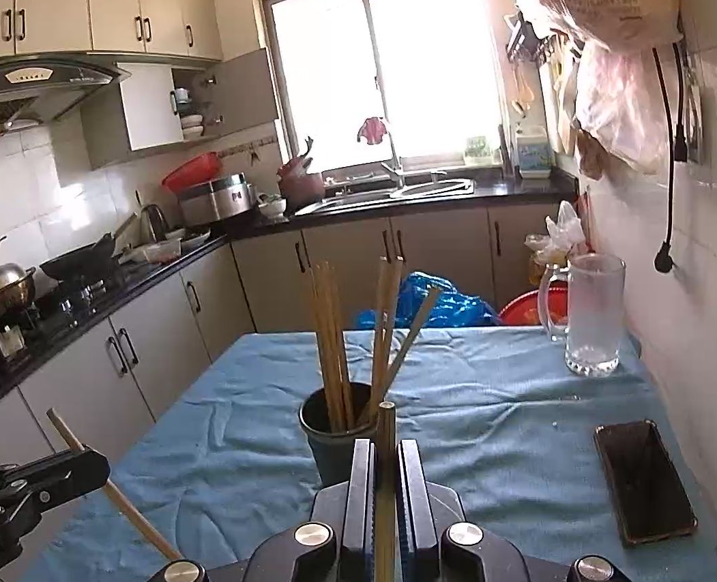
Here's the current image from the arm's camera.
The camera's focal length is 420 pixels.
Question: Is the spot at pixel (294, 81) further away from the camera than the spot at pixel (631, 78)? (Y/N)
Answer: Y.

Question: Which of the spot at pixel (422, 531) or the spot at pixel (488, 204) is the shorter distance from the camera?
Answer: spot at pixel (422, 531)

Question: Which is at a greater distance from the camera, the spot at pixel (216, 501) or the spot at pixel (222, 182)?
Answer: spot at pixel (222, 182)

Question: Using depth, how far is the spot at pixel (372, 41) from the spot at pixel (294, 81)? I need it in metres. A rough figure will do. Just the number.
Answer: 0.5

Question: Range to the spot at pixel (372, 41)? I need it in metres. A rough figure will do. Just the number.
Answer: 1.9

